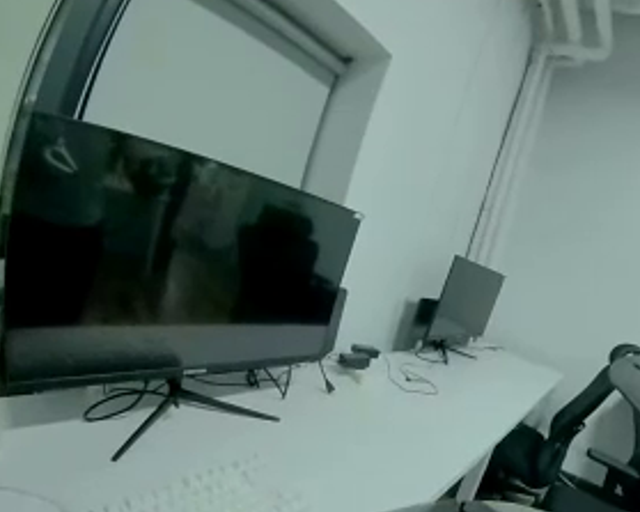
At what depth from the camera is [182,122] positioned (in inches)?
37.15

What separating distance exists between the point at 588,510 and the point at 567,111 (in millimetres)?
2275

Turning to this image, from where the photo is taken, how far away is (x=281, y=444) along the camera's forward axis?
61.3 centimetres

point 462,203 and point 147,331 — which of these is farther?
point 462,203

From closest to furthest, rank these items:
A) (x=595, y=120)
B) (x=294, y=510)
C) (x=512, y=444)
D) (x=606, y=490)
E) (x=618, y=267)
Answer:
(x=294, y=510) < (x=606, y=490) < (x=512, y=444) < (x=618, y=267) < (x=595, y=120)

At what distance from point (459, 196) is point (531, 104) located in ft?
2.686

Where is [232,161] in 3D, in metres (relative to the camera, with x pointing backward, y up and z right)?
(-1.063, 0.267, -0.252)

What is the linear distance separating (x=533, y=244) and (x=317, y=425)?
1.791m

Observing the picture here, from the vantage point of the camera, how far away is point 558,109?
1871 mm

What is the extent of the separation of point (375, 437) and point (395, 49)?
3.752 feet

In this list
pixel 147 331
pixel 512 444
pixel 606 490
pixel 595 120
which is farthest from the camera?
pixel 595 120

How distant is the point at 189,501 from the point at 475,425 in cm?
72.2

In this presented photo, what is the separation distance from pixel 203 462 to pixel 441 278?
143.9 centimetres

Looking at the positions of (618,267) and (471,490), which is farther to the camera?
(618,267)

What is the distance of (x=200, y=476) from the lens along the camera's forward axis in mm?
490

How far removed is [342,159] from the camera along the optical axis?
44.70 inches

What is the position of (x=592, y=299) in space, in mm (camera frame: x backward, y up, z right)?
(-1554, -192, 1520)

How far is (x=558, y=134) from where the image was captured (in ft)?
6.061

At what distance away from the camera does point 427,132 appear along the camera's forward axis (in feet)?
4.313

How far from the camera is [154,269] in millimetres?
545

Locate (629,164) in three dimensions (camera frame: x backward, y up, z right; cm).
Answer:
(-151.3, 65.6, 171.3)

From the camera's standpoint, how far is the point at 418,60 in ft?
3.862

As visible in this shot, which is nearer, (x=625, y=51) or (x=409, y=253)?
(x=409, y=253)
